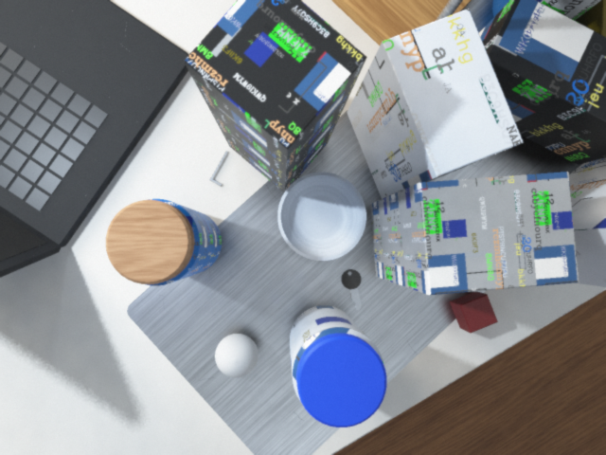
[request] The block at pixel (473, 311) — depth?
[A] 24.6 inches
[B] 35.1 inches
[C] 17.3 inches
[reply] [C]
[request] i need the depth for the bowl at pixel (322, 216)
[A] 38.0 inches
[B] 18.1 inches
[C] 8.6 inches
[D] 79.9 inches
[reply] [B]
[request] In three-dimensional space, how far apart are the box at pixel (476, 234) and the spot at (266, 283)?
[A] 26.0 inches
[B] 44.7 inches
[C] 15.1 inches
[D] 8.8 inches
[reply] [D]
[request] camera-to-spot at (377, 167) minus camera-to-box at pixel (476, 234)?
[A] 8.0 inches
[B] 5.4 inches
[C] 3.7 inches
[reply] [B]
[request] What's the depth to the spot at (540, 85)?
[A] 24.9 inches
[B] 14.9 inches
[reply] [B]
[request] How much is the distance from the block at pixel (473, 311) to the bowl at pixel (322, 216)?
[A] 1.8 inches
[B] 6.6 inches
[C] 3.4 inches
[reply] [B]
[request] Depth to the spot at (383, 217), please.
[A] 33.5 inches
[B] 16.2 inches
[reply] [B]
[request] How far back from the spot at (311, 380) is the spot at (38, 357) along the optical axis?
[A] 5.2 inches
[B] 2.8 inches
[reply] [A]
